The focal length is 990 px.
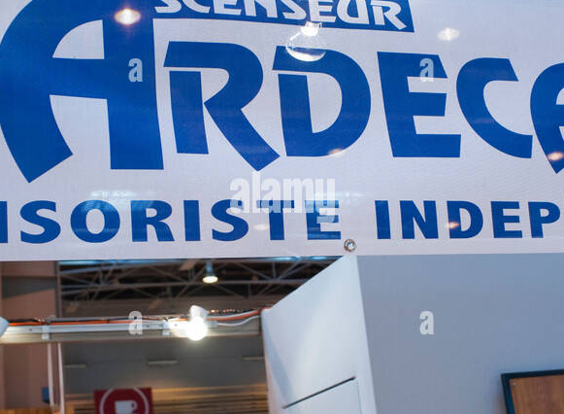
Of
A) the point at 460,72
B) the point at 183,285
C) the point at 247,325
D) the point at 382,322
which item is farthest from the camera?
the point at 183,285

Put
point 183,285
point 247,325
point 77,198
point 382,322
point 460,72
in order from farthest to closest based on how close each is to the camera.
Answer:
point 183,285, point 247,325, point 382,322, point 460,72, point 77,198

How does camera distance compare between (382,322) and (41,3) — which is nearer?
(41,3)

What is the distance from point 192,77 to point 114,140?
250 millimetres

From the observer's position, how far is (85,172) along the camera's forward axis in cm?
209

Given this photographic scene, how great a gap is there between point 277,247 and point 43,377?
37.1ft

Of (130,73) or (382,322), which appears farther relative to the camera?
(382,322)

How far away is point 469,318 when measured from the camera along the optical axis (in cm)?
568

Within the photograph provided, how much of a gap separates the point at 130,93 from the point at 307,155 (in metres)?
0.42

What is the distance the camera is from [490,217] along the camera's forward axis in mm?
2309

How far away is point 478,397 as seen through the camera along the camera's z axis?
18.2 ft

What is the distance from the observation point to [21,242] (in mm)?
2001

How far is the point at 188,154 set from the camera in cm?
217

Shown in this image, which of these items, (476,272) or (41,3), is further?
(476,272)

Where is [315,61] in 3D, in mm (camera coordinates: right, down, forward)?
(80, -343, 2358)

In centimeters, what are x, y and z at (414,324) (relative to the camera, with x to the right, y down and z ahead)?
(75, 67, 564)

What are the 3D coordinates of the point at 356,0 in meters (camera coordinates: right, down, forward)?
(0.18, -0.51, 2.46)

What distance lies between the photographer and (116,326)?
10.2 m

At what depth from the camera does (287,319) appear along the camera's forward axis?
680 centimetres

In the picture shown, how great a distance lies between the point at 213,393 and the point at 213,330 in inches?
559

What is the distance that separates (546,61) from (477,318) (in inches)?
131

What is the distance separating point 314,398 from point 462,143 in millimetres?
4182

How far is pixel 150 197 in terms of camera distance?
2104 mm
